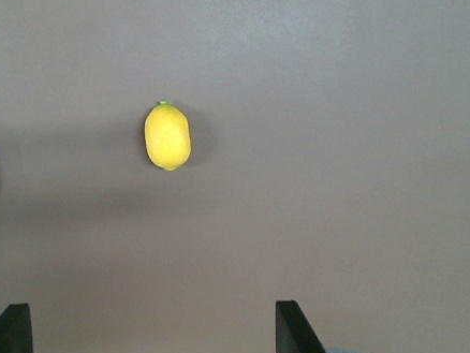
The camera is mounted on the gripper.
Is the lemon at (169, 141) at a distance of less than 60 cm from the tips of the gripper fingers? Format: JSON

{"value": true}

